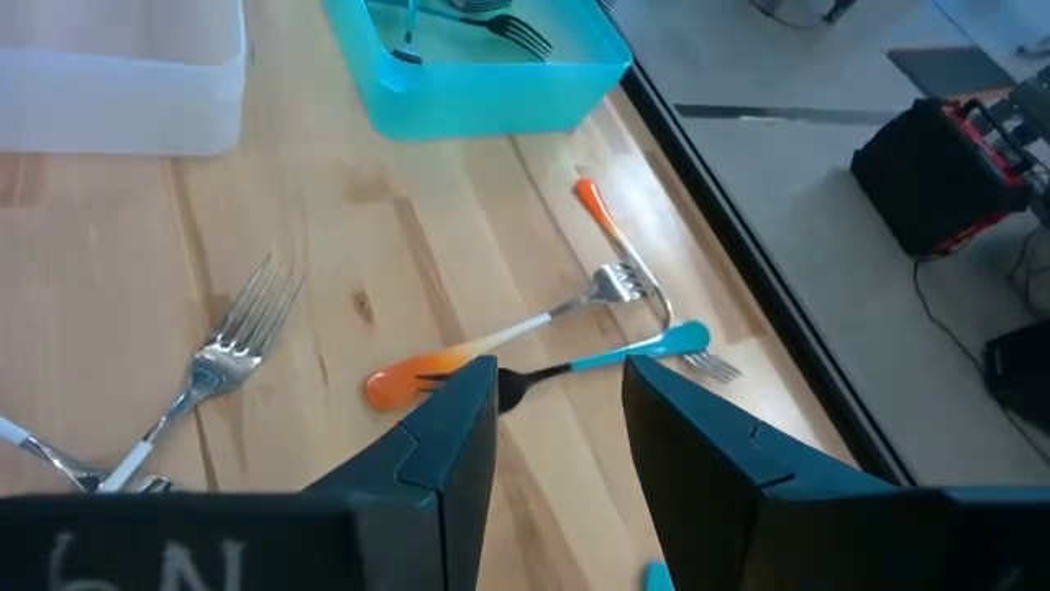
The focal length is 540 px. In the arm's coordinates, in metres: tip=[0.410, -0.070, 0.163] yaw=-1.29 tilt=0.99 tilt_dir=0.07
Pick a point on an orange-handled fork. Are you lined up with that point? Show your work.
Orange-handled fork: pixel (706, 360)
Where the gripper would land if lowered straight down: (433, 530)
Offset right in the image ≈ 0.167 m
Offset up in the image ≈ 0.111 m
Image right, in the arm's axes = (cos(yaw), sin(yaw)) = (cos(-1.29), sin(-1.29)) = (0.277, -0.961)
Image up, in the arm's axes = (-sin(yaw), cos(yaw)) = (0.961, 0.277)
Move = offset right × image right + offset up × image up = 0.167 × (0.277, -0.961) + 0.111 × (0.961, 0.277) = (0.153, -0.130) m
Target = tip + move = (0.410, -0.070) + (0.153, -0.130) = (0.563, -0.200) m
Length of the move = √(0.153² + (-0.130)²) = 0.201 m
Lined up (within 0.02 m)? 0.201 ≥ 0.02, so no
